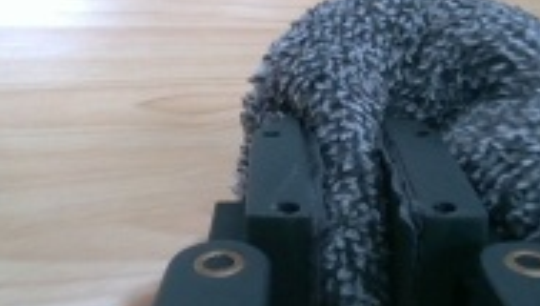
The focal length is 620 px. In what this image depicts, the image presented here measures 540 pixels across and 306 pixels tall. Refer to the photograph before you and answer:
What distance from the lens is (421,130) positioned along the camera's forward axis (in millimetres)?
107

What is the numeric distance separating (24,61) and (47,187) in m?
0.062

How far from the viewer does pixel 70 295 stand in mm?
200

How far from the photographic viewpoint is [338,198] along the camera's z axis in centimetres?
9.7

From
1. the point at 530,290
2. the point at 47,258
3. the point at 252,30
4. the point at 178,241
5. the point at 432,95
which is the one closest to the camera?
the point at 530,290

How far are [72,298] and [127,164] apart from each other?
0.199 feet

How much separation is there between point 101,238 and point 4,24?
0.353 ft

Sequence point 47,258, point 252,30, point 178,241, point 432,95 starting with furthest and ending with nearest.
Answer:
point 252,30, point 178,241, point 47,258, point 432,95

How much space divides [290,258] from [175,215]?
0.517 feet

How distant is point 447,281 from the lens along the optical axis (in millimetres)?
82

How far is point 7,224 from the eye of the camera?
20.8 centimetres

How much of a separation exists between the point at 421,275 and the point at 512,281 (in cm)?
1.5

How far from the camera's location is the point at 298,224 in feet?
0.273

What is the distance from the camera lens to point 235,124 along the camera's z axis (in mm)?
281

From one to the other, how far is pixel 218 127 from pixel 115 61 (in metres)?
0.053

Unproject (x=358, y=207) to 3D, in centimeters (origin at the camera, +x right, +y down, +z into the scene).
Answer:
(1.4, 0.9, 9.6)

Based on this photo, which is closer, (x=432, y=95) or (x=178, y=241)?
(x=432, y=95)

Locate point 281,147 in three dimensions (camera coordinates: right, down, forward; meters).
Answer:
(0.002, -0.001, 0.102)

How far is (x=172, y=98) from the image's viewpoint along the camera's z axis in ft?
0.905

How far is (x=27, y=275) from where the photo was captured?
199 millimetres

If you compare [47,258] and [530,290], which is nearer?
[530,290]

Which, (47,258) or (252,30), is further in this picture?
(252,30)

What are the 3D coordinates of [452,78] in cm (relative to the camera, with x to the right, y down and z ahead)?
(3.5, -1.4, 11.7)
